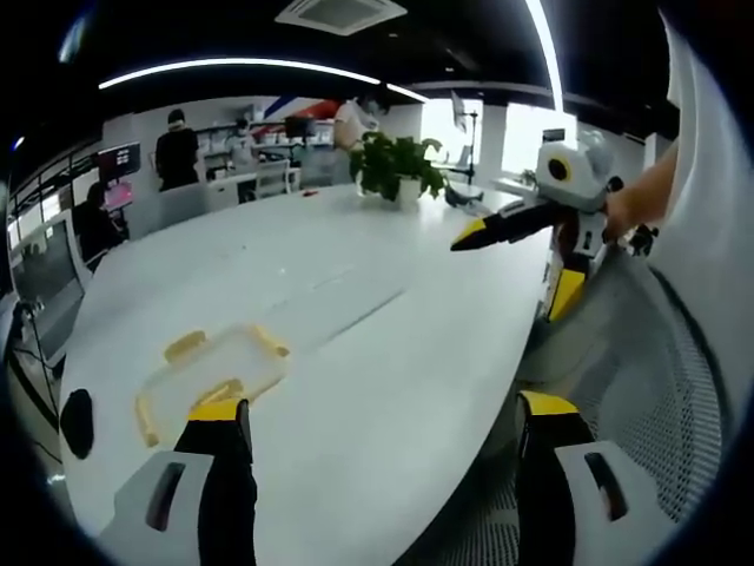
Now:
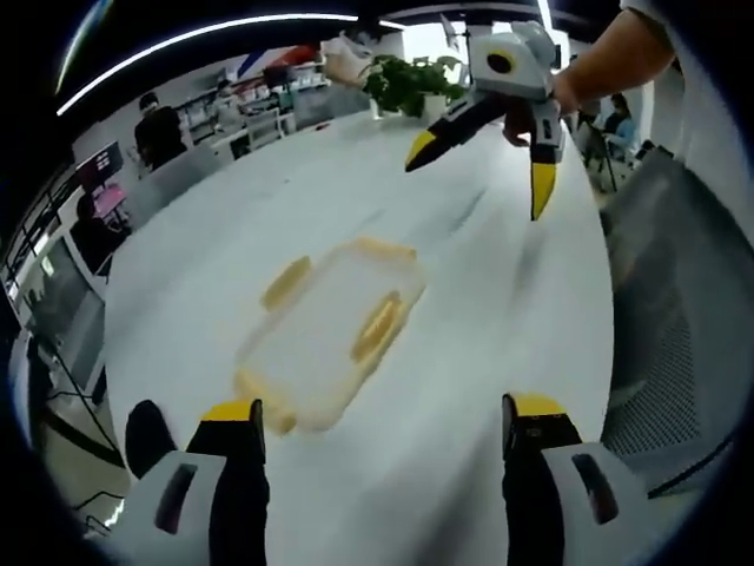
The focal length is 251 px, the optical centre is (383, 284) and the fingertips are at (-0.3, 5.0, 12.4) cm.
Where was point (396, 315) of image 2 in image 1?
[235, 395]
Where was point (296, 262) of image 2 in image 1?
[191, 333]
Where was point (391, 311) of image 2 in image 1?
[227, 393]
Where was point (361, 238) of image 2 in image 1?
[253, 325]
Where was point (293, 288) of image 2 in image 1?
[189, 352]
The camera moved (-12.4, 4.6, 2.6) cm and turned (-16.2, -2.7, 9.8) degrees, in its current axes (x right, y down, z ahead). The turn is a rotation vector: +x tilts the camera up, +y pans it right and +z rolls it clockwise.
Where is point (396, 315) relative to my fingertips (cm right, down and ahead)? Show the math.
In image 1: (235, 395)
Lens distortion: too large to triangulate
Depth by eye: about 19.2 cm
Right of the camera = (x - centre x) * depth / focal length = (396 - 383) * 19.2 / 251 = 1.0 cm
Down from the camera = (y - centre y) * depth / focal length = (315 - 284) * 19.2 / 251 = 2.4 cm
Offset = (right, down, depth) - fingertips = (1.0, 2.4, 19.2) - (-0.3, 5.0, 12.4) = (1.3, -2.6, 6.8) cm
Would closing now pinch that exact spot? no
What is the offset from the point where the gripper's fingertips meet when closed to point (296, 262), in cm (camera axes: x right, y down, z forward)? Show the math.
In image 1: (191, 333)
Lens distortion: too large to triangulate
Depth by eye: about 21.7 cm
Right of the camera: about -7.9 cm
Down from the camera: about -2.0 cm
Offset = (right, down, depth) - fingertips = (-7.9, -2.0, 21.7) - (-0.3, 5.0, 12.4) = (-7.6, -7.0, 9.3) cm
Would closing now pinch that exact spot? no
